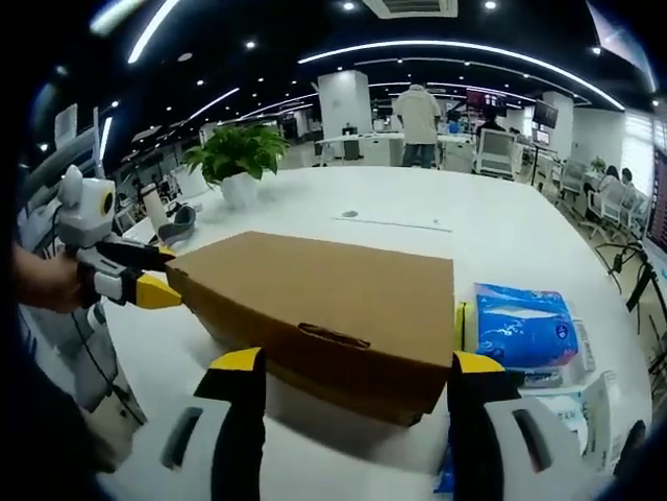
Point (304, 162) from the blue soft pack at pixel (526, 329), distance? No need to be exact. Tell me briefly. It comes to 523cm.
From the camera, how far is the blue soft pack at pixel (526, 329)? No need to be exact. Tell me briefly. Estimated at 16cm.
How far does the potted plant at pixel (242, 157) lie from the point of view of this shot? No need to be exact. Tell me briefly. 60cm or so.
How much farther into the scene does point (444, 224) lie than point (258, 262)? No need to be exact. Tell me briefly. About 27cm.
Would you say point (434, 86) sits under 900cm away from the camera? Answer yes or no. Yes
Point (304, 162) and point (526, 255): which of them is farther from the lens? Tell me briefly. Point (304, 162).
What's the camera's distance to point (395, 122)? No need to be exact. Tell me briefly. Roughly 437cm.
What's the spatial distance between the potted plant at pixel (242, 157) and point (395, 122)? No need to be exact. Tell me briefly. Around 486cm.
